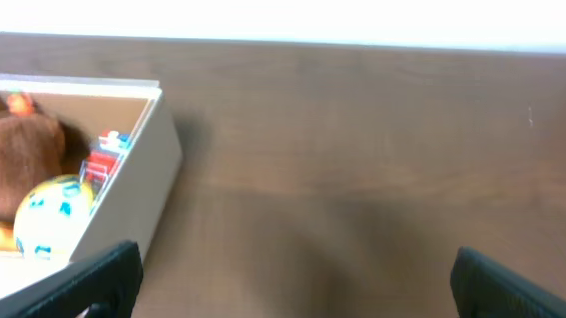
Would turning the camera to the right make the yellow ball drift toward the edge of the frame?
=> yes
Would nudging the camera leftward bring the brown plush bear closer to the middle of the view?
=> yes
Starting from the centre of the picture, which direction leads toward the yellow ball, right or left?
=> left
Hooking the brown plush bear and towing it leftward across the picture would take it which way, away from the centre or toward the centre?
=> away from the centre
